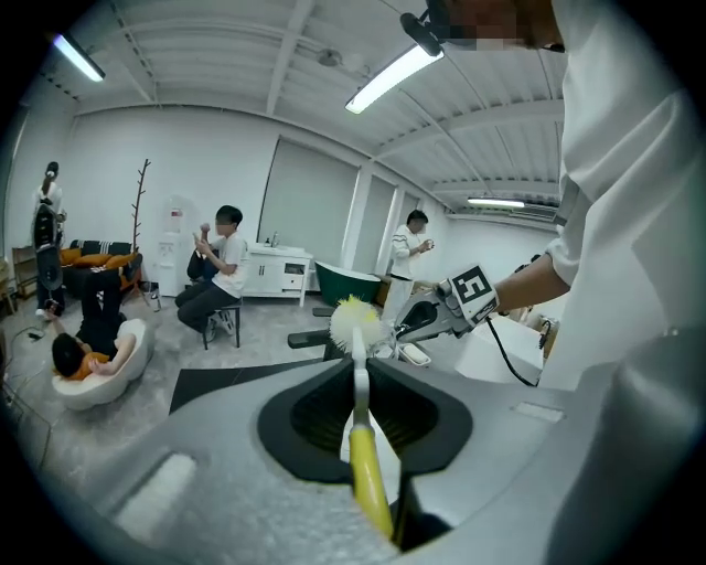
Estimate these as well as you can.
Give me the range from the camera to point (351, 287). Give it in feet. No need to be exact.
9 feet
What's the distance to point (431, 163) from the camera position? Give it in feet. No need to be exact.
9 feet
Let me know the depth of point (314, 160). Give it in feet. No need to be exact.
8 feet
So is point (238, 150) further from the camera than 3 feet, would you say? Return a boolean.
true
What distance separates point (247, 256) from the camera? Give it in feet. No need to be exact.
4 feet
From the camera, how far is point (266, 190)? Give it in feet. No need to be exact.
7 feet
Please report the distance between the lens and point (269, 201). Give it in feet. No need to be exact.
8 feet
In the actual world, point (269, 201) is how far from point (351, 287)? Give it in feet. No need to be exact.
6 feet
